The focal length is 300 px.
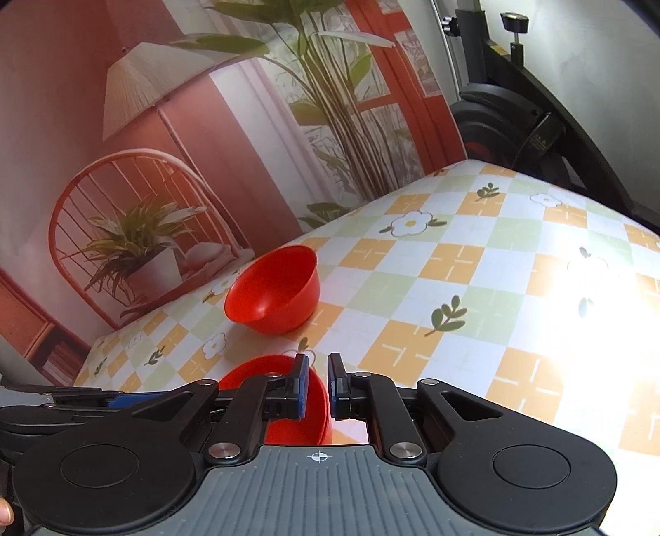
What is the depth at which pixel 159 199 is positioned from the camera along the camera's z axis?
0.540 metres

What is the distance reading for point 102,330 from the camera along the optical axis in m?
0.671

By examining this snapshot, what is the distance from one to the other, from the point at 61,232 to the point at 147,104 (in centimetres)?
33.1

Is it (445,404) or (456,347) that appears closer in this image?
(445,404)

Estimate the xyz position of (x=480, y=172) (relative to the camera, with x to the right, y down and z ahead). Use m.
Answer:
(0.245, -0.172, 0.392)

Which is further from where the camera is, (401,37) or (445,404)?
(401,37)

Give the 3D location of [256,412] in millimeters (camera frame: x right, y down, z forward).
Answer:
(-15, 31, 73)

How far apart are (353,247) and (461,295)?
0.570 feet

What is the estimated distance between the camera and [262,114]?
49.7 cm

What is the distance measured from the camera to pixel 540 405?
0.521ft

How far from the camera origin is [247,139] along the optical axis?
519 millimetres

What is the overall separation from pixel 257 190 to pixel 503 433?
59.6 centimetres

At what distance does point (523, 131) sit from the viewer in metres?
0.459

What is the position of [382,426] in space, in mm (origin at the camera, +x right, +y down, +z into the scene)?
(15, 32, 66)

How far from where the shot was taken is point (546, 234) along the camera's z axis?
0.837 feet

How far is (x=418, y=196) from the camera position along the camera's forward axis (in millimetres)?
424

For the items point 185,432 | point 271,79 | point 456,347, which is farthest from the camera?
point 271,79

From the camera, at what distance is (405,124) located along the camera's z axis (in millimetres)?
534

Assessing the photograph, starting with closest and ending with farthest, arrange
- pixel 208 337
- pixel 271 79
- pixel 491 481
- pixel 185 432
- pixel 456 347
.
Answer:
pixel 491 481 → pixel 185 432 → pixel 456 347 → pixel 208 337 → pixel 271 79

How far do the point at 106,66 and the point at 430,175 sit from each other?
0.617 metres

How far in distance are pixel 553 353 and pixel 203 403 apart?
23.2 cm

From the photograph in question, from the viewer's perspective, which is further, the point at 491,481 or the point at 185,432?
the point at 185,432

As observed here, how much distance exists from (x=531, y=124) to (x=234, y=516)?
0.675 metres
